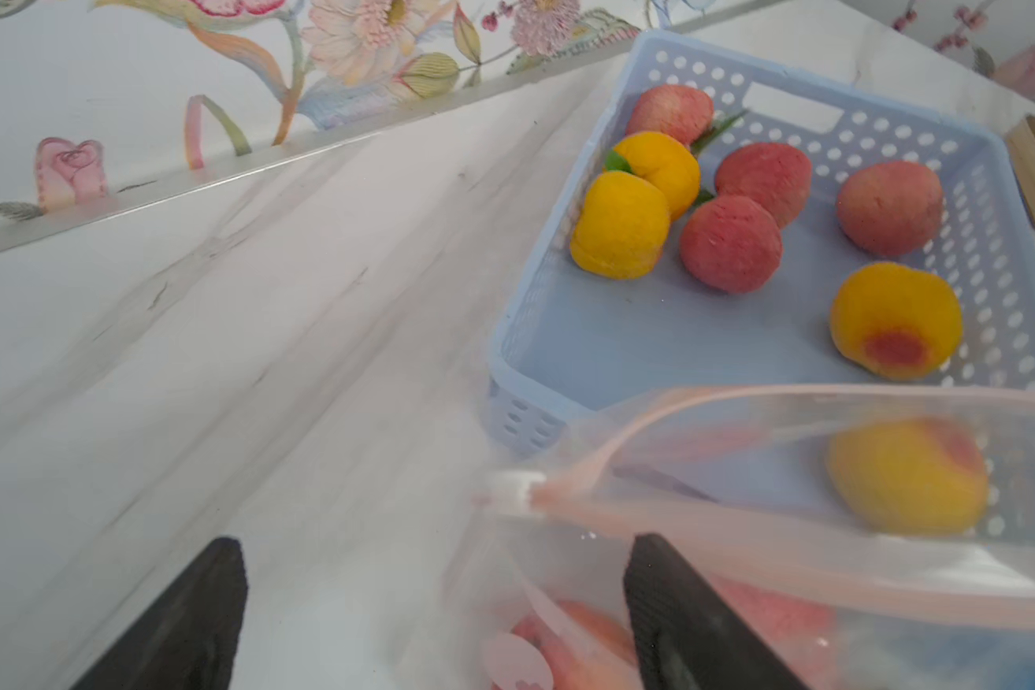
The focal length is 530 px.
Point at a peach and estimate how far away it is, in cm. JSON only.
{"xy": [889, 209], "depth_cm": 36.5}
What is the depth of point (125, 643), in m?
0.070
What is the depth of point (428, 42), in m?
0.473
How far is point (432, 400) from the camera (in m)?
0.309
